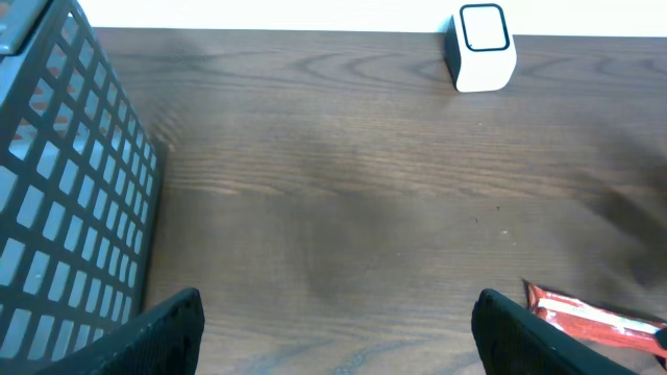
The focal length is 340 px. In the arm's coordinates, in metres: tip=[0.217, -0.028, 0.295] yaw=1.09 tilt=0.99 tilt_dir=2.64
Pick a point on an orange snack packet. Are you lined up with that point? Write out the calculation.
Orange snack packet: at (610, 327)
Spot straight below the gripper: (325, 365)
Gap right in the picture ≈ 0.310 m
Gap up in the picture ≈ 0.037 m
Picture right, in the arm's axes = (cos(yaw), sin(yaw)) = (cos(1.09), sin(1.09)) = (0.462, 0.887)
Picture up, in the arm's axes = (-sin(yaw), cos(yaw)) = (-0.887, 0.462)
Move = gap right × picture right + gap up × picture up = 0.310 × (0.462, 0.887) + 0.037 × (-0.887, 0.462) = (0.110, 0.292) m
Goal = tip + move = (0.217, -0.028) + (0.110, 0.292) = (0.327, 0.264) m
Length of the move = √(0.110² + 0.292²) = 0.312 m
Lined up (within 0.02 m)? 0.312 ≥ 0.02, so no
